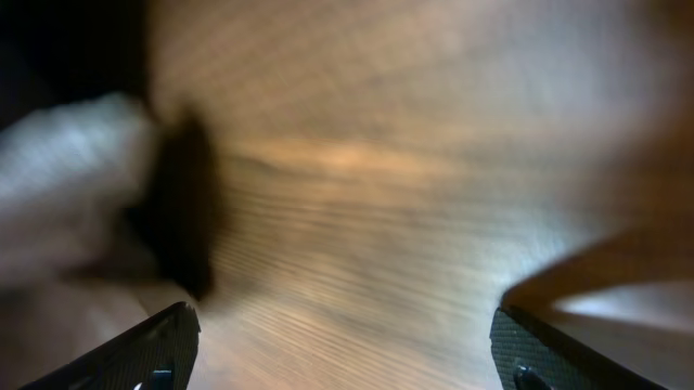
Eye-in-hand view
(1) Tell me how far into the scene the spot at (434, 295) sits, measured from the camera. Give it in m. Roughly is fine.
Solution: 0.11
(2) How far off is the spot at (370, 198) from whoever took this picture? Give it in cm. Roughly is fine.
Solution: 11
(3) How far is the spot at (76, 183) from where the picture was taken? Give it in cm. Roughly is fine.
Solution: 16
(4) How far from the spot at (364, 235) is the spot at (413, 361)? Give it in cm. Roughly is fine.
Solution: 5
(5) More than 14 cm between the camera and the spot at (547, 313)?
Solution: No.
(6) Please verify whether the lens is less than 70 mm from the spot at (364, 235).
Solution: No.
